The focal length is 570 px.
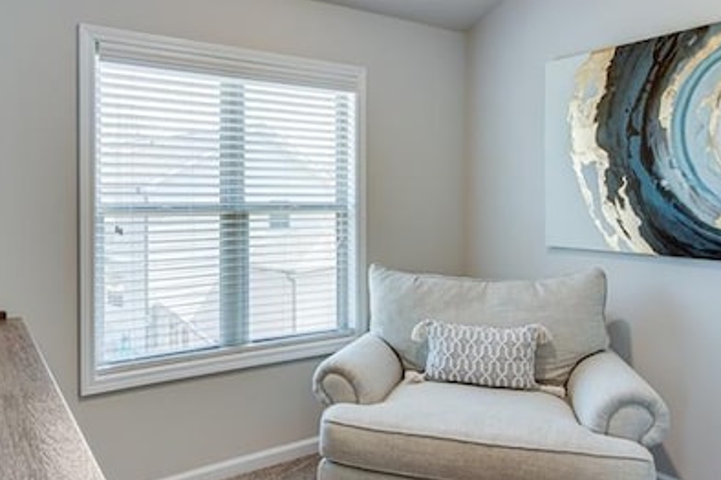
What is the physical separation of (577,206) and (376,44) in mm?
1330

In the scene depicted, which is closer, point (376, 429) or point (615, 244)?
point (376, 429)

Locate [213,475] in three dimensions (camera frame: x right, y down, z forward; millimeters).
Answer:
(-669, 1059, 2605)

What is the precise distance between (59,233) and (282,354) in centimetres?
116

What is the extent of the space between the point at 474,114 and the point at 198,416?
2224 mm

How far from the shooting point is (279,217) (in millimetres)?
2811

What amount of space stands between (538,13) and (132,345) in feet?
8.40

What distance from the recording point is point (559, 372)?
247 cm

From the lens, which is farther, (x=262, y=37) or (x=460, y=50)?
(x=460, y=50)

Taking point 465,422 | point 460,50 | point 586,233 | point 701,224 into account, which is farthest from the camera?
point 460,50

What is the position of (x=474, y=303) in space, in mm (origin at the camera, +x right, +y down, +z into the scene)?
(515, 283, 2624)

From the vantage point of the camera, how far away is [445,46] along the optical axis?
3309 millimetres

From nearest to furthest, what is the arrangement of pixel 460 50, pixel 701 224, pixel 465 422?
pixel 465 422
pixel 701 224
pixel 460 50

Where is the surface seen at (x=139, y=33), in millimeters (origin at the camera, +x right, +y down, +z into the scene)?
(-920, -859, 2306)

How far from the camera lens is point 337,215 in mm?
3026

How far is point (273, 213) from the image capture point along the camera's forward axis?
2788 mm

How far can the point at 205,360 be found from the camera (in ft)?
8.45

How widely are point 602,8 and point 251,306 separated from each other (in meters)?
2.19

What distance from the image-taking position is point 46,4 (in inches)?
83.3

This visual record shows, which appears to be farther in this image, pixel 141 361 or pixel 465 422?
pixel 141 361

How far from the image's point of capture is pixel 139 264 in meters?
2.41

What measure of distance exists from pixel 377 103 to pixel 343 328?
122 cm

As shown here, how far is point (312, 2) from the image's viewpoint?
2.79m
